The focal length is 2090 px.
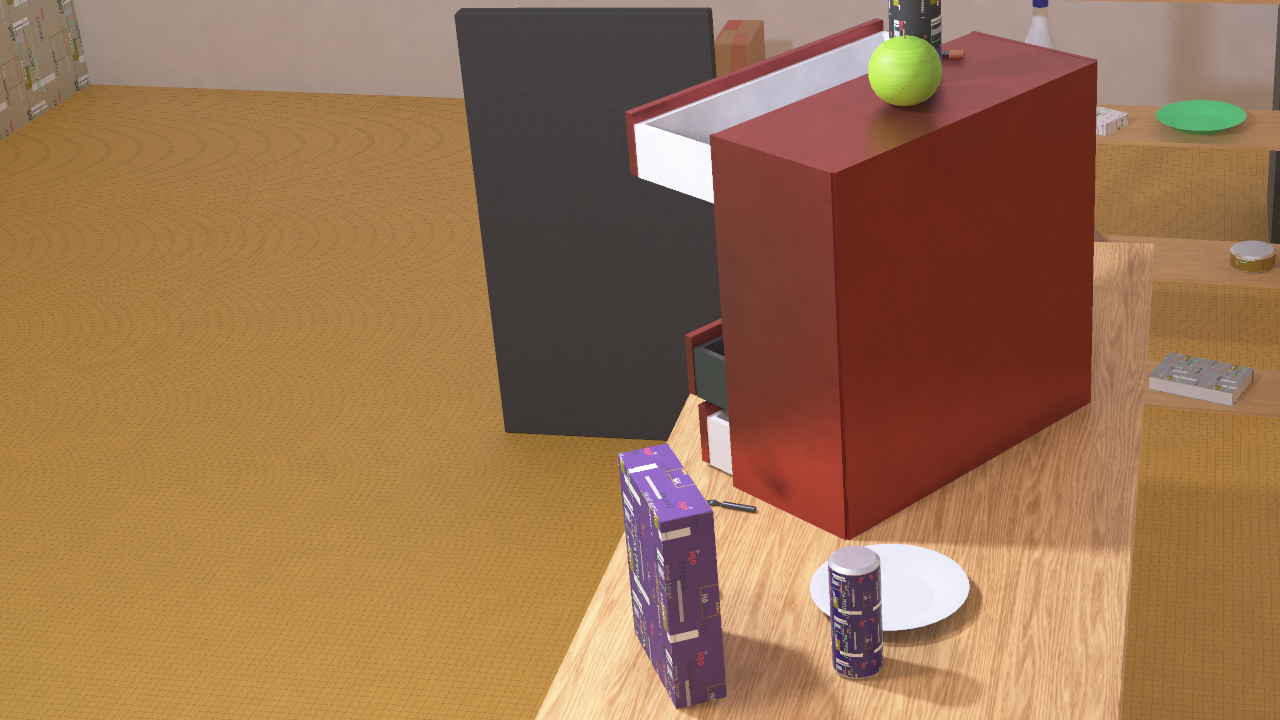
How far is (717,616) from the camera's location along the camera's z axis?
210.1 cm

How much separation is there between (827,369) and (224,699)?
1.586 metres

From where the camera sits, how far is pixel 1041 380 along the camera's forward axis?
100.84 inches

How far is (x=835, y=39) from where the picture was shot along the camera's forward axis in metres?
2.631

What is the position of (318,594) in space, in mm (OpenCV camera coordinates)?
(-579, 422, 3765)

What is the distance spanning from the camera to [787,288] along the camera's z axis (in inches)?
91.29

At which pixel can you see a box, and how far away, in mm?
(673,574), 2064 mm

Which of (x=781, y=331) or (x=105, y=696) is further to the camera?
(x=105, y=696)

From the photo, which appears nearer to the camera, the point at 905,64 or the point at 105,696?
the point at 905,64

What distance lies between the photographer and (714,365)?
8.173 ft

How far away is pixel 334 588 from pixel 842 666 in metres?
1.800

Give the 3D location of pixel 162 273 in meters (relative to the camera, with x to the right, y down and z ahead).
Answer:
(-1.175, -0.213, 5.146)

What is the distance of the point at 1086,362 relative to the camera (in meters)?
2.615

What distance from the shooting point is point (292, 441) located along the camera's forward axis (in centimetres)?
430.1

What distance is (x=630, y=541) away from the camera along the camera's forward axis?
86.23 inches

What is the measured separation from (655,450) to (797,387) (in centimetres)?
26.7

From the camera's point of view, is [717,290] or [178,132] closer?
[717,290]

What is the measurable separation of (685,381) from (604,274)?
0.268m
